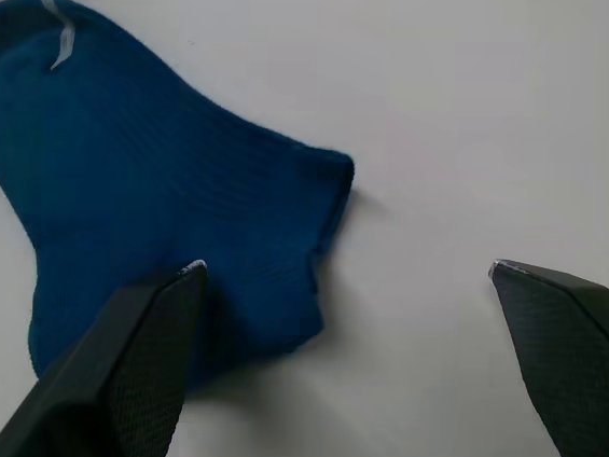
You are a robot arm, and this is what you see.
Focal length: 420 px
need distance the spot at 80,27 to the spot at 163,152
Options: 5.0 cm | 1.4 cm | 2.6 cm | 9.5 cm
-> 9.5 cm
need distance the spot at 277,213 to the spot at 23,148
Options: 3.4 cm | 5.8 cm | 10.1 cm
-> 10.1 cm
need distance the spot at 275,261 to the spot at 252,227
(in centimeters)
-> 1.2 cm
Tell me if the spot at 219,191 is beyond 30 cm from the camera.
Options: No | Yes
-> No
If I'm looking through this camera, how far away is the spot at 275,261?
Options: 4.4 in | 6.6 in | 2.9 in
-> 4.4 in
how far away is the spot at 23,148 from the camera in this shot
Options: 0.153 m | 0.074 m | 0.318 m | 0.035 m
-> 0.153 m
